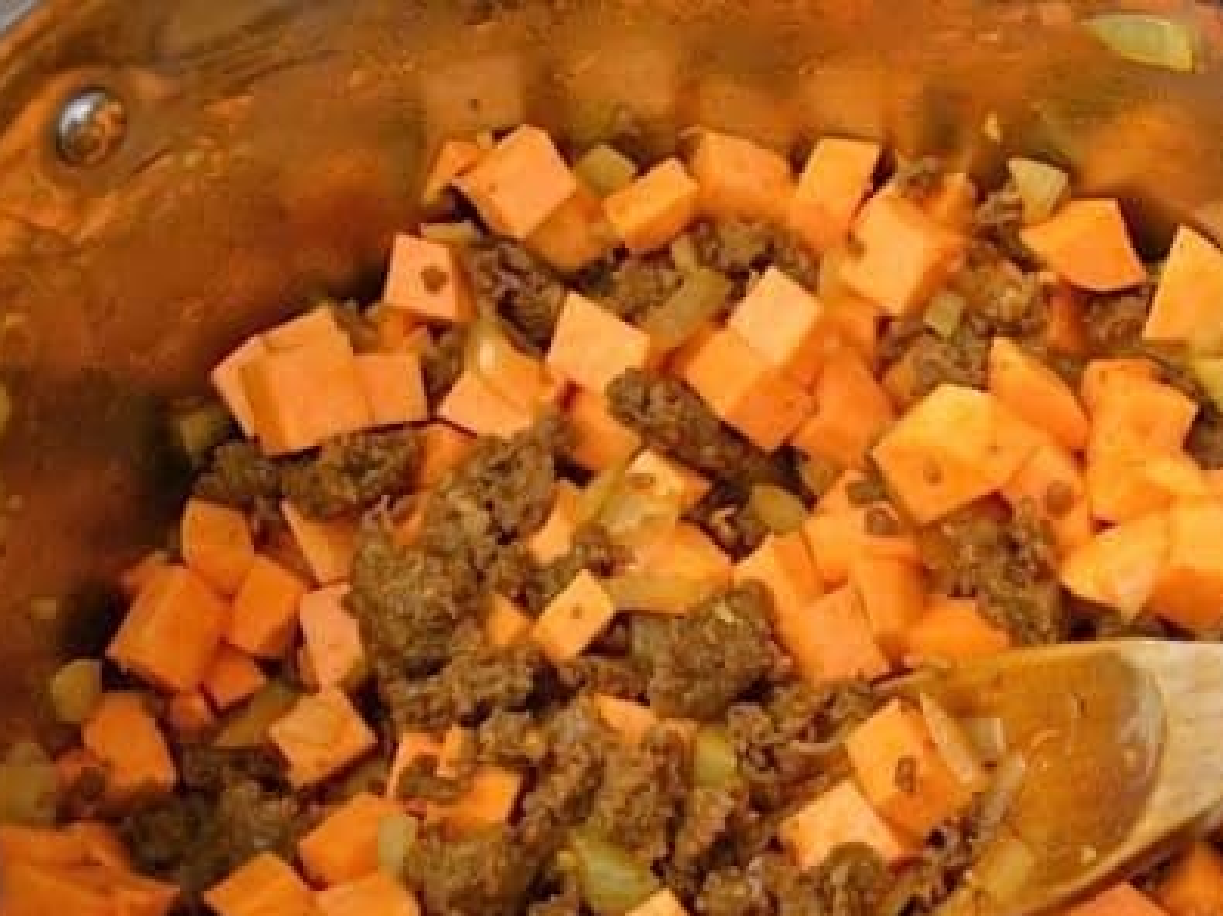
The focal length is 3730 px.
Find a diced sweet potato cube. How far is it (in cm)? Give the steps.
Position in the image: (518, 184)
Edges: (484, 221), (555, 143)
Span in pixels = sqrt((555 - 484)^2 + (221 - 143)^2) = 105 px
Real span ≈ 1.7 cm
Depth = focal length * real span / span in pixels = 3730 * 1.7 / 105 = 60.4 cm
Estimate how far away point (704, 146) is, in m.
0.61
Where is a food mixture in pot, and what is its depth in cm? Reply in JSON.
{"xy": [716, 821], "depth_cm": 56.8}
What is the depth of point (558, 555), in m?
0.59
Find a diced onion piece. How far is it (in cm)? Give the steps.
Position in the image: (1147, 41)
Edges: (1082, 23), (1193, 54)
Span in pixels = sqrt((1193 - 1082)^2 + (54 - 23)^2) = 115 px
Real span ≈ 1.8 cm
Depth = focal length * real span / span in pixels = 3730 * 1.8 / 115 = 58.4 cm
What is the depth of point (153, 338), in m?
0.59
